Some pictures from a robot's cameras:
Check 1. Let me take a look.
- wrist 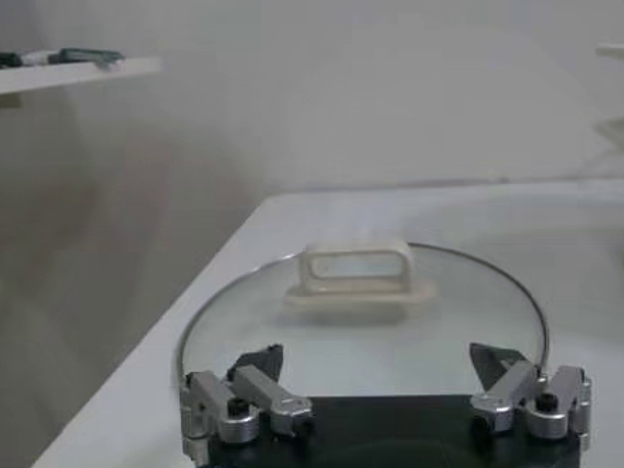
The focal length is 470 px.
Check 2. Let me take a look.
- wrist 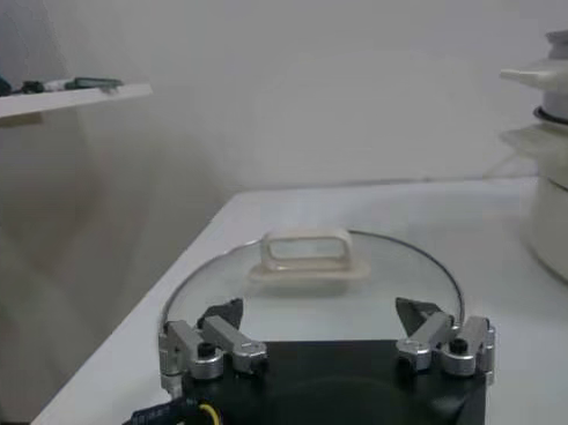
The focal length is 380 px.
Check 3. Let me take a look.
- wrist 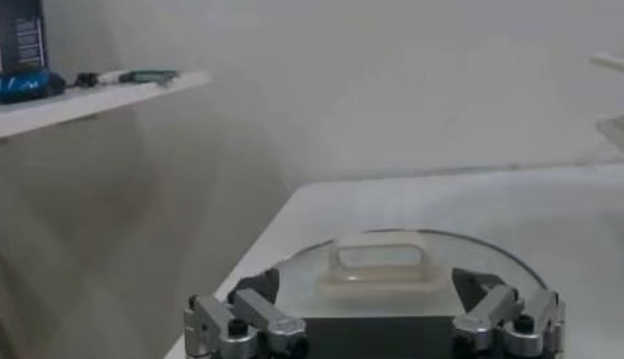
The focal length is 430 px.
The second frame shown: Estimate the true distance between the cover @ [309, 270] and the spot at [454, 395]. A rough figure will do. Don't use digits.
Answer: twenty-three centimetres
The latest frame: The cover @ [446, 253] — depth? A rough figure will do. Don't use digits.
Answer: forty-four centimetres
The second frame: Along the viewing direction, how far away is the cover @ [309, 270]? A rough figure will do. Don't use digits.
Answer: thirty-six centimetres
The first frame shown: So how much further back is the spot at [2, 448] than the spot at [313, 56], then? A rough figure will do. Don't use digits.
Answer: forty-three centimetres
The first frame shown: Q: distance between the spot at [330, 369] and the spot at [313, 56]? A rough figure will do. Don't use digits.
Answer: forty-six centimetres
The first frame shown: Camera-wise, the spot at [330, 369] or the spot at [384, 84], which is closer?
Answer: the spot at [330, 369]
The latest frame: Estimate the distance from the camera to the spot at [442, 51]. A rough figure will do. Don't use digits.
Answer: sixty-two centimetres
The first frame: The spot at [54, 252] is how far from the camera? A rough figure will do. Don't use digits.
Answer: eighty-four centimetres
